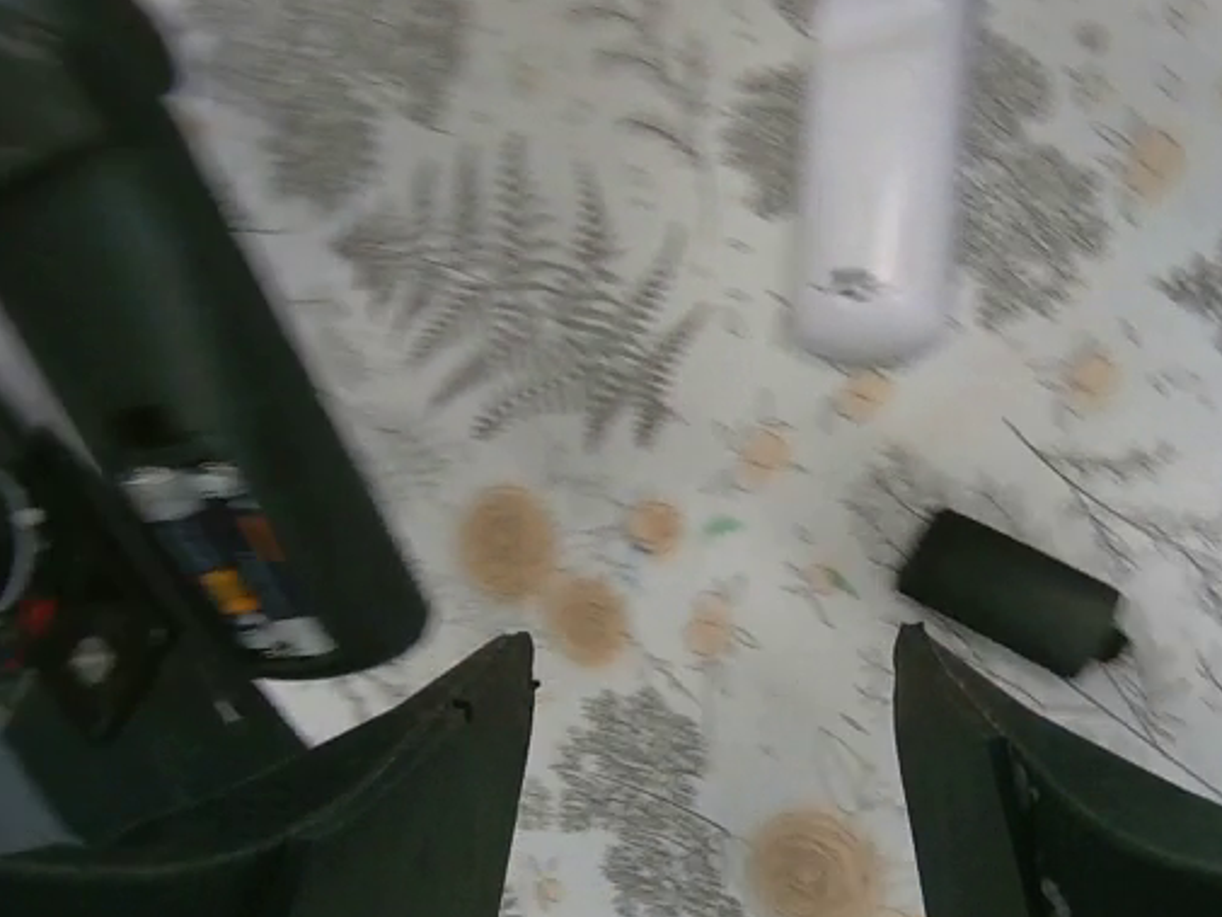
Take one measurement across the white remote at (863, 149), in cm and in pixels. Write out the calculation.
True size ≈ 4.2 cm
Endpoints: (802, 146), (956, 156)
Size in the image = √((956 - 802)² + (156 - 146)²) = 154 px
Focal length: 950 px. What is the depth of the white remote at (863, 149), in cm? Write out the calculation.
Distance from the camera = focal length · true size / size in the image = 950 · 4.2 / 154 = 25.9 cm
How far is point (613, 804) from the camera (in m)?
0.306
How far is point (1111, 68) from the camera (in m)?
0.252
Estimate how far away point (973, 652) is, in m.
0.264
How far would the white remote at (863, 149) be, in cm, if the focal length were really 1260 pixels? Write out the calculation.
Distance from the camera = focal length · true size / size in the image = 1260 · 4.2 / 154 = 34.4 cm
